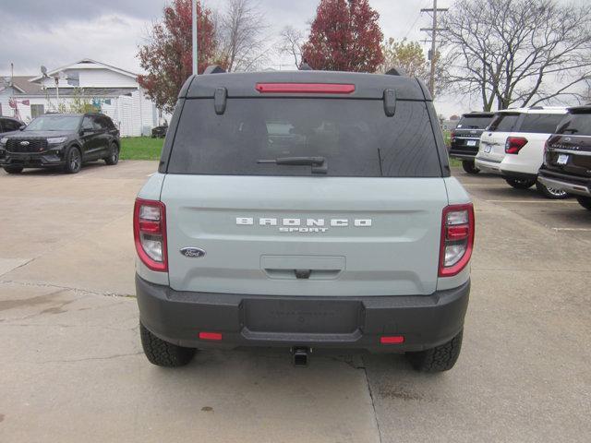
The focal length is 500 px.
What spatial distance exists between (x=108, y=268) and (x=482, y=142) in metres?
9.46

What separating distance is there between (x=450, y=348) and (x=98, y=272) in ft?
12.7

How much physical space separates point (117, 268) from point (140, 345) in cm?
209

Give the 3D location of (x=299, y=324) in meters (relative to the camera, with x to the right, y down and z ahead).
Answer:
(0.02, 0.53, 2.57)

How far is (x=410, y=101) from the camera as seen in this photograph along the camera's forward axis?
2740mm

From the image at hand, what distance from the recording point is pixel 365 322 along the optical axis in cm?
255

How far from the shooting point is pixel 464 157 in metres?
15.3

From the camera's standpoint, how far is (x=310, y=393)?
313 cm

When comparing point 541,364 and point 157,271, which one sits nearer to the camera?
point 157,271

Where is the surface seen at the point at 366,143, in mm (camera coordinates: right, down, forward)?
(378, -417, 2656)

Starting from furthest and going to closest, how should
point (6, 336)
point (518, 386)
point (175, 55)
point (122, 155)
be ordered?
1. point (175, 55)
2. point (122, 155)
3. point (6, 336)
4. point (518, 386)

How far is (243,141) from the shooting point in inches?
105

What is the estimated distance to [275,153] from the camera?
104 inches

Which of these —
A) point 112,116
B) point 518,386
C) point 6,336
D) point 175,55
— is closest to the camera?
point 518,386

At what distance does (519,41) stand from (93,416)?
27.1 m

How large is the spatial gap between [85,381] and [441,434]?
7.28 ft

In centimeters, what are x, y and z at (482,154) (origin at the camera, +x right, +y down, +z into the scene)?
(445, -159, 1183)

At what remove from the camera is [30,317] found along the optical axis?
165 inches

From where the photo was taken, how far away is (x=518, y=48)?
82.4 feet

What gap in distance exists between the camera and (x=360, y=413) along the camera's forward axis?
292cm

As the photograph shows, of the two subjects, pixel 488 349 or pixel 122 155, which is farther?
pixel 122 155

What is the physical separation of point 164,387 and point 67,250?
3743 mm

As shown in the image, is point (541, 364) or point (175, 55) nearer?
point (541, 364)
